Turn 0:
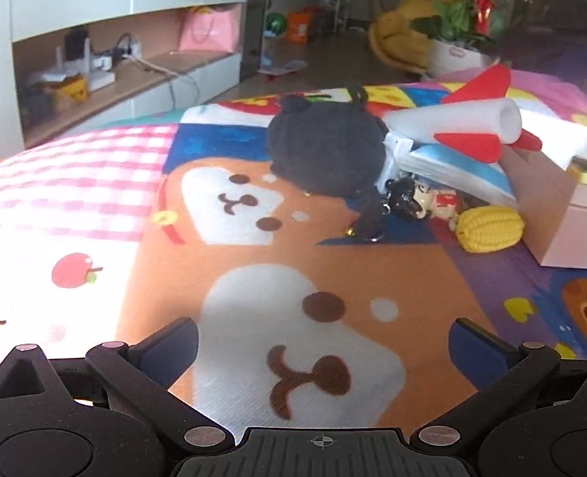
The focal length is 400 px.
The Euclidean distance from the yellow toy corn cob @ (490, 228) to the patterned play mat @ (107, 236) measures 25cm.
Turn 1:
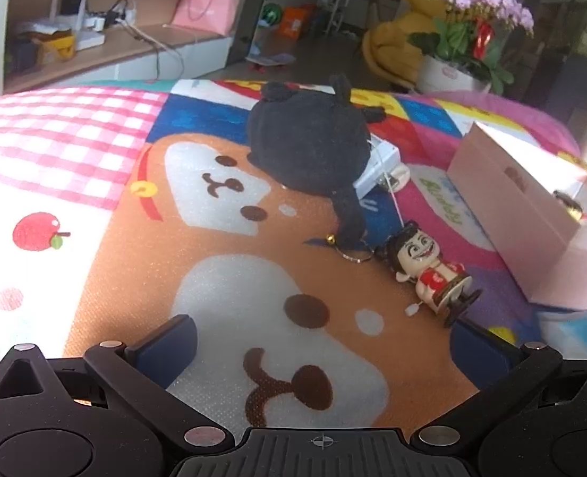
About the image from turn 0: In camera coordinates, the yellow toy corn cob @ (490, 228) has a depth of 24cm.
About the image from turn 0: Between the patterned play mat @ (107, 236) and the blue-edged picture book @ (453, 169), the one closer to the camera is the patterned play mat.
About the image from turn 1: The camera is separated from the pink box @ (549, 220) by 24cm.
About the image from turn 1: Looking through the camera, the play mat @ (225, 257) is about 21cm away.
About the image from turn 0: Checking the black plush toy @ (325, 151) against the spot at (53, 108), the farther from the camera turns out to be the spot at (53, 108).
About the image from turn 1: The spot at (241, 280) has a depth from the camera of 20cm.
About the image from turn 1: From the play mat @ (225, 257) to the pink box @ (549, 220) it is 22cm.
